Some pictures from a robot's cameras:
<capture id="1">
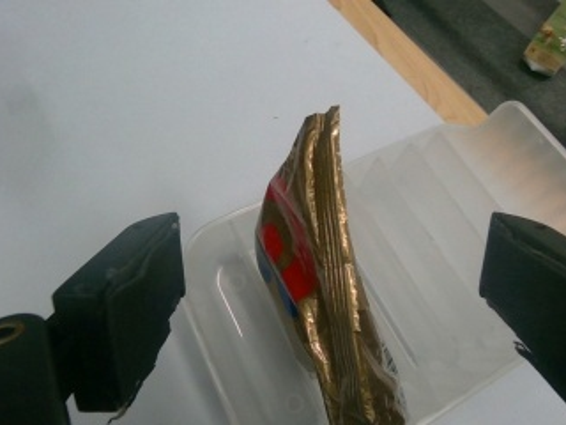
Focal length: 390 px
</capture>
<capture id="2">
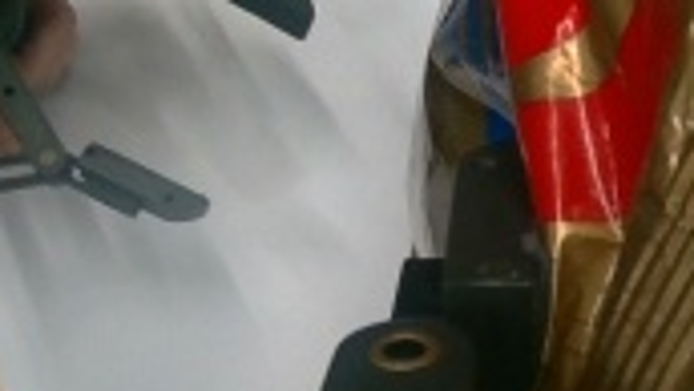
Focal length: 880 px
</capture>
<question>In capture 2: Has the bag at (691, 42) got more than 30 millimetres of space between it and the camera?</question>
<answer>yes</answer>
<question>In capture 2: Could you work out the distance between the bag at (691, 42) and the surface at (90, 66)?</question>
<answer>362 millimetres</answer>
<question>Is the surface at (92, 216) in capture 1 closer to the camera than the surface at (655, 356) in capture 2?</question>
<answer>no</answer>
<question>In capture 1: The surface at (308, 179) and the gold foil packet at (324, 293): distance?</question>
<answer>30 millimetres</answer>
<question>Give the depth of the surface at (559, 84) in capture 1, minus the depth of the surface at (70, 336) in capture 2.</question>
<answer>854 millimetres</answer>
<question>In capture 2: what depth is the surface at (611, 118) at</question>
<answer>75 millimetres</answer>
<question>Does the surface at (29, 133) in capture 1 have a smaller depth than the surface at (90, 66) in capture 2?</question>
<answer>yes</answer>
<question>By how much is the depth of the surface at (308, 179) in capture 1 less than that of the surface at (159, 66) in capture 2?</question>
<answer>285 millimetres</answer>
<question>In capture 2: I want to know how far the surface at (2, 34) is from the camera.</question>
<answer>288 millimetres</answer>
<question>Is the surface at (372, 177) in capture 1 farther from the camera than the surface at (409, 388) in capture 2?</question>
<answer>yes</answer>
